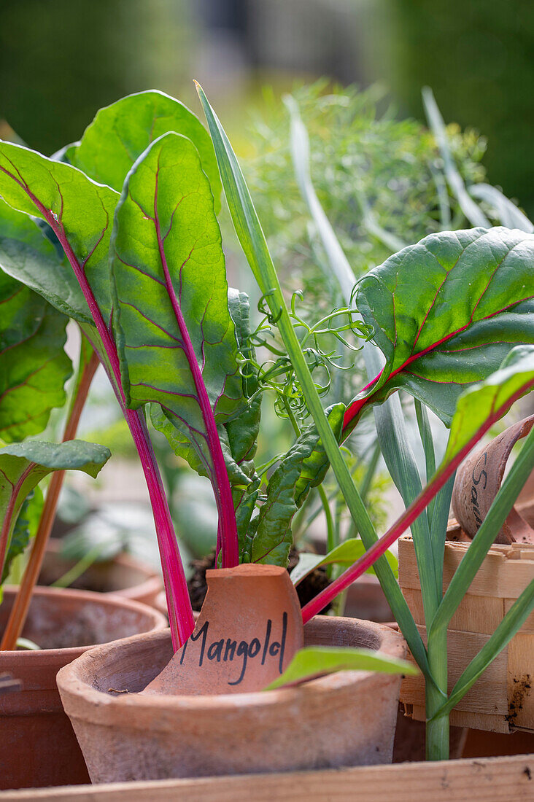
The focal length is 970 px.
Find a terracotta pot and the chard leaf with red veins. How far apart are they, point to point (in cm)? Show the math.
Terracotta pot: pixel (233, 717), depth ≈ 46.0 cm
Chard leaf with red veins: pixel (178, 306), depth ≈ 54.3 cm
Offset in the image plane ≈ 20.7 cm
Depth offset = 54.3 - 46.0 = 8.3 cm
Total distance = √(offset in the image plane² + depth offset²) = √(20.7² + 8.3²) = 22.3 cm
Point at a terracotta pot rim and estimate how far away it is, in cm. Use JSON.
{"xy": [221, 700], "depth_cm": 46.3}
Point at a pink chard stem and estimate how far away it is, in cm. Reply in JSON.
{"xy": [144, 451], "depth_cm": 60.5}
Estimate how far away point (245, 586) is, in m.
0.530
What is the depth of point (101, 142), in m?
0.671
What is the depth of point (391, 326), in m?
0.558
